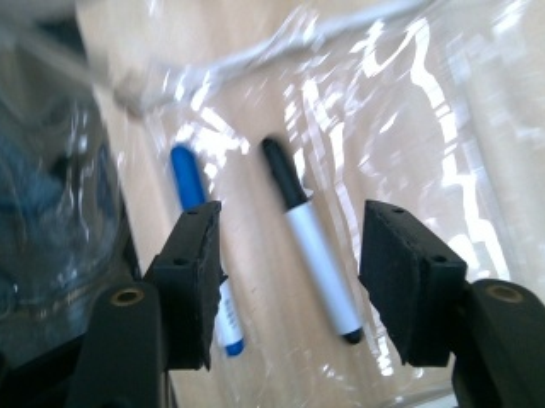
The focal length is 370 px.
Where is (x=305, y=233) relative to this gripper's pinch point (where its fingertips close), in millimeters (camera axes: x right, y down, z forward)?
(15, 12, 113)

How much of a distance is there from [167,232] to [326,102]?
13.1cm

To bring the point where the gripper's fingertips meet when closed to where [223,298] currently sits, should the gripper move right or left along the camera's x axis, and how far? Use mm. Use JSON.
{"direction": "left", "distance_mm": 35}

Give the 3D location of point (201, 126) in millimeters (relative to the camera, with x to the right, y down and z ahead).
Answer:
(-46, -50, 238)

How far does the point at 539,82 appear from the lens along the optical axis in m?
0.229

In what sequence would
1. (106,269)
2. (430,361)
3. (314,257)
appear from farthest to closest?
(106,269)
(314,257)
(430,361)

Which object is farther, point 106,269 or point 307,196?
point 106,269

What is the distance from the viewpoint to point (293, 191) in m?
0.229

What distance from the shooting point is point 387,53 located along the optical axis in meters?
0.232

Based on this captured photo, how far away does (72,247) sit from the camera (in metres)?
0.275

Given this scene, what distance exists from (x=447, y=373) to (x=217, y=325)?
14.6cm

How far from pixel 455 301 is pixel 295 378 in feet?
0.632

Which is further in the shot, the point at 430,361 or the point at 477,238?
the point at 477,238

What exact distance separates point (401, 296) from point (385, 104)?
0.587 ft

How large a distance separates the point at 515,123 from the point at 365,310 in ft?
0.485

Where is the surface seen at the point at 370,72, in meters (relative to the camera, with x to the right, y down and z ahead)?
(0.061, -0.083, 0.233)

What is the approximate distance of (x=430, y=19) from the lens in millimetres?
231

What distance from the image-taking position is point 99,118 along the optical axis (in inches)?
9.62

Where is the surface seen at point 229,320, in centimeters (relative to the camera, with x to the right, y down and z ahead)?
(-2.7, 7.2, 22.6)

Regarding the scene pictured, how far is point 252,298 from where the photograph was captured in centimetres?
23.8

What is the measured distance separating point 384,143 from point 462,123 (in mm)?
49

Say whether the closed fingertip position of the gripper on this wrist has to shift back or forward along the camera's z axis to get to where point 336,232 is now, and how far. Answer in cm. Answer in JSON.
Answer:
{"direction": "forward", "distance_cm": 12.3}

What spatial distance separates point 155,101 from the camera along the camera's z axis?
23.8 cm

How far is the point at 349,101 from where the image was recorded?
23.4 centimetres

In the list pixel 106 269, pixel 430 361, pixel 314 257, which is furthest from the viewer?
pixel 106 269

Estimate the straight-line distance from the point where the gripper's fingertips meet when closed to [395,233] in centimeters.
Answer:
3.7

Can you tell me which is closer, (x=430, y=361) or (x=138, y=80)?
(x=430, y=361)
